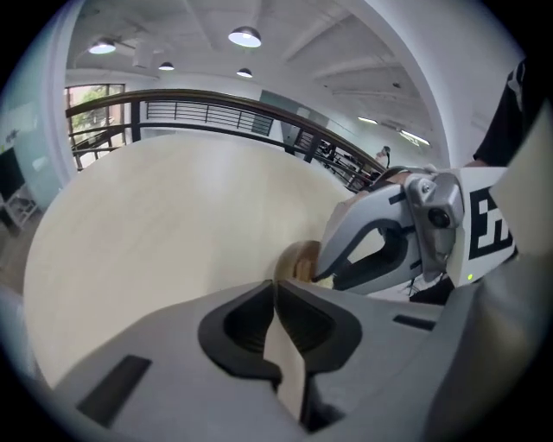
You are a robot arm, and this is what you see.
Given the surface at (262, 228) and the surface at (190, 115), the farther one from the lens is the surface at (190, 115).
A straight line from the surface at (291, 117) to the surface at (262, 228) would be 89 cm long.
The surface at (284, 161) lies at roughly 56 cm from the camera.
Going straight from the surface at (166, 260) to the surface at (284, 161) covers 55 cm.
Between the surface at (291, 117) and the surface at (166, 260), the one that lies farther from the camera is the surface at (291, 117).
The depth of the surface at (176, 285) is 11 cm.
From the viewpoint of this photo, the surface at (158, 216) is 16 cm away.
